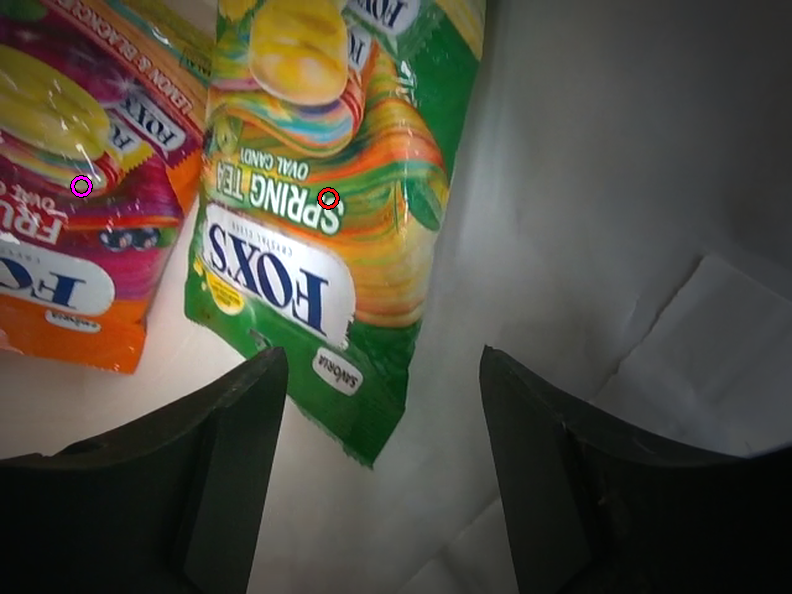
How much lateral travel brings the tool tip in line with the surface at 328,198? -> 17 mm to the left
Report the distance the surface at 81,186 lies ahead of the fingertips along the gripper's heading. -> 85 mm
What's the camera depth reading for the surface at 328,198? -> 152 mm
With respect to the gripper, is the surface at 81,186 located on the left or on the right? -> left
